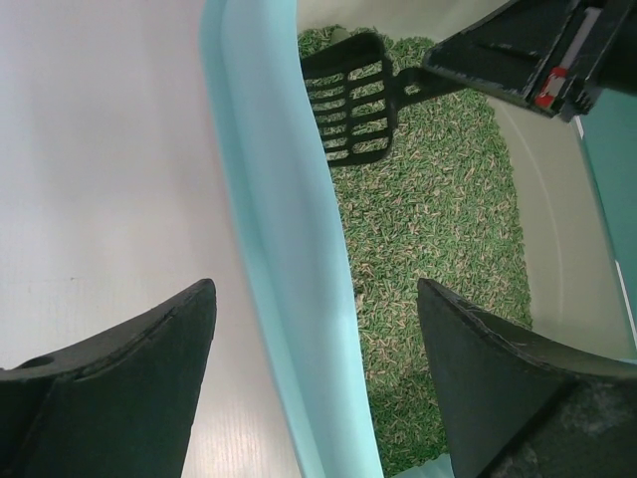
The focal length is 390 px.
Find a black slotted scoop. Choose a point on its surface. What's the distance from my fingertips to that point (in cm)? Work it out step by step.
Where the fingertips would meet: pixel (315, 288), depth ≈ 14.9 cm
Black slotted scoop: pixel (356, 95), depth ≈ 31.0 cm
Ahead = object depth − fingertip depth = 31.0 − 14.9 = 16.1 cm
Right of the fingertips ≈ 3.1 cm
Down from the fingertips ≈ -13.4 cm
Total distance = √(ahead² + right² + down²) = √(16.1² + 3.1² + (-13.4)²) = 21.2 cm
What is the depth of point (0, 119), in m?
0.280
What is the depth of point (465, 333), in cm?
10.0
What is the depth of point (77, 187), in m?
0.292
